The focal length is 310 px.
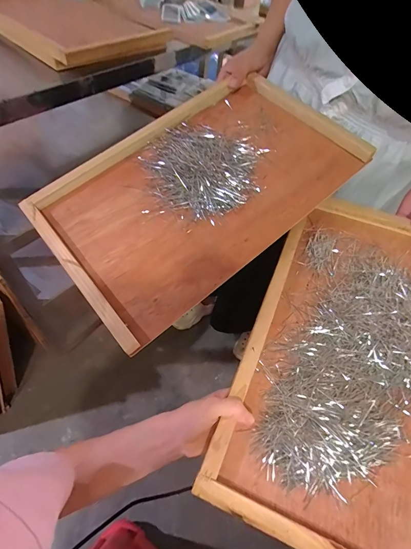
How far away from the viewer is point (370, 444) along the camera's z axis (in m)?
0.346

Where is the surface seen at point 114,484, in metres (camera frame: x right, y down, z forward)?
(-0.109, 0.250, 0.366)

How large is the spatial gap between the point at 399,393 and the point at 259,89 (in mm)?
557

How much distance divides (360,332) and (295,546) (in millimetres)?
251

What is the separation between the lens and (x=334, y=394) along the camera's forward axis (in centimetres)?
37.8

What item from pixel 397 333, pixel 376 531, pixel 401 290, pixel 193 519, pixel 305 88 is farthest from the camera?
pixel 193 519

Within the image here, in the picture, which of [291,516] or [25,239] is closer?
[291,516]

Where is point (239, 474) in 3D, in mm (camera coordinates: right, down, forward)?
(37, 222, 339)

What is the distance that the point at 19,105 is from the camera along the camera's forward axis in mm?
571

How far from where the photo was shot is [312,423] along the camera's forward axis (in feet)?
1.158

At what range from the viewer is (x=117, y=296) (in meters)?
0.422

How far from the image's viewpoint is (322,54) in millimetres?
482

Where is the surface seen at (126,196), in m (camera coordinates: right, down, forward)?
(-0.125, -0.123, 0.485)

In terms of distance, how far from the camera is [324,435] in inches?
13.62

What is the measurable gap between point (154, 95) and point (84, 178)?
1022mm

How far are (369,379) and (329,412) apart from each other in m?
0.073

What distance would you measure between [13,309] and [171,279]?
0.853 meters

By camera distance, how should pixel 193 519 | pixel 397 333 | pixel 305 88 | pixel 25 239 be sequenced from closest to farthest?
pixel 397 333 → pixel 305 88 → pixel 25 239 → pixel 193 519

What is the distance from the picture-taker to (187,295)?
420mm

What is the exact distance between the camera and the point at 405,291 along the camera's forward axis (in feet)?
1.480

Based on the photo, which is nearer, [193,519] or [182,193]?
[182,193]

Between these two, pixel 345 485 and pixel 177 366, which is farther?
pixel 177 366

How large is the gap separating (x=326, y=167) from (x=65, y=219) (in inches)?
16.72
